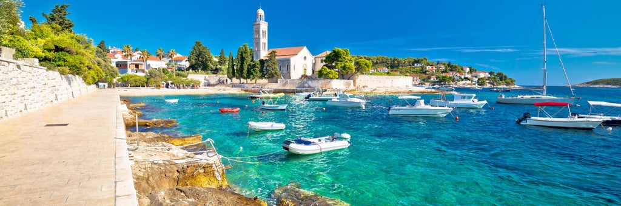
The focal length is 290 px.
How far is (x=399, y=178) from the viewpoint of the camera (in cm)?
1152

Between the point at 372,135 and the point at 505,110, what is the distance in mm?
28490

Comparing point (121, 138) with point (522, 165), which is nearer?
point (121, 138)

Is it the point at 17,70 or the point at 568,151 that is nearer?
the point at 17,70

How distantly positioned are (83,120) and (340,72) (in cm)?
6924

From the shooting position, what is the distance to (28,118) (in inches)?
509

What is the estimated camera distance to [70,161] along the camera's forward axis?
677 centimetres

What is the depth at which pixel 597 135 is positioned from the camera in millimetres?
20578

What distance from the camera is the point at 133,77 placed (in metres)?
66.6

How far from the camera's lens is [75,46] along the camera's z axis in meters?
30.7

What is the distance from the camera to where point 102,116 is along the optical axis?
14.7m

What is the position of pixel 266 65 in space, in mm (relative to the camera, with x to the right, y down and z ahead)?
(-11785, -10078, 78062)

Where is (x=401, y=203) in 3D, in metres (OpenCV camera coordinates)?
(2.93, 3.21, 9.34)

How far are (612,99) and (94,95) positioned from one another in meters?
95.9

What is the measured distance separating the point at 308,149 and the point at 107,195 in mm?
9981

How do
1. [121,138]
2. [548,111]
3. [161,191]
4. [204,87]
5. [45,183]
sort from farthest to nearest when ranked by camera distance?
[204,87]
[548,111]
[121,138]
[161,191]
[45,183]

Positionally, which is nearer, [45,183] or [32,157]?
[45,183]

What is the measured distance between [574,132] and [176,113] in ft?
113

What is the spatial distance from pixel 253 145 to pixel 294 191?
7.42 meters

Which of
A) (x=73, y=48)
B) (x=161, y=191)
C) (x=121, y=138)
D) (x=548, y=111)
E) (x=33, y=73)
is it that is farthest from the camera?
(x=548, y=111)

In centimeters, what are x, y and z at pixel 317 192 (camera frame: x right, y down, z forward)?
(24, 303, 983)

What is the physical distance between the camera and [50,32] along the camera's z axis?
28.8m

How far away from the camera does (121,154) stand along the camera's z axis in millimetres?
7395
